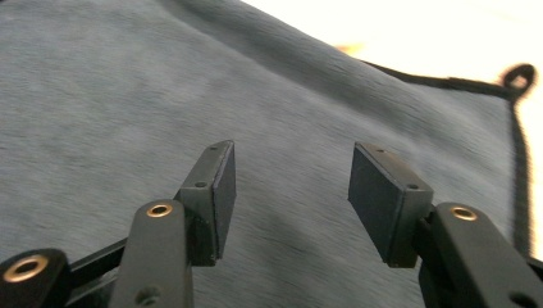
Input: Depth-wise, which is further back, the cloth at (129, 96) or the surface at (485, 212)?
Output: cloth at (129, 96)
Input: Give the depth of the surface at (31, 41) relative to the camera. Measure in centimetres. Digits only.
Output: 19.8
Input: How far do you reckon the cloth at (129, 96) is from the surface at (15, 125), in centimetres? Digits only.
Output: 6.2
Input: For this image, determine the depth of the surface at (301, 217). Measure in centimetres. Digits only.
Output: 14.0
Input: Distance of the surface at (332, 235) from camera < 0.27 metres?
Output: yes
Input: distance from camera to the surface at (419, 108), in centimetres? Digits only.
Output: 19.0
